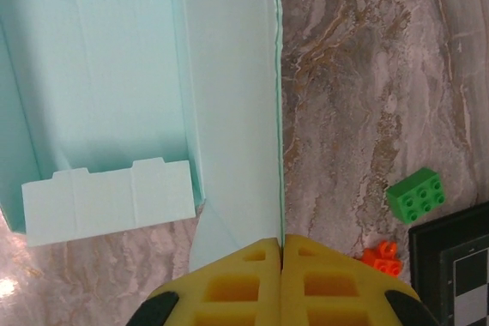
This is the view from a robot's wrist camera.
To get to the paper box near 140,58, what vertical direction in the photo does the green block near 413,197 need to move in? Up
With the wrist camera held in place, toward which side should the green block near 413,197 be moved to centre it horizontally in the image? Left
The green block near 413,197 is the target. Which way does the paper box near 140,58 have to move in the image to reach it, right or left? Right
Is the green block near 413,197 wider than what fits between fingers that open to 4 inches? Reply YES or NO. NO
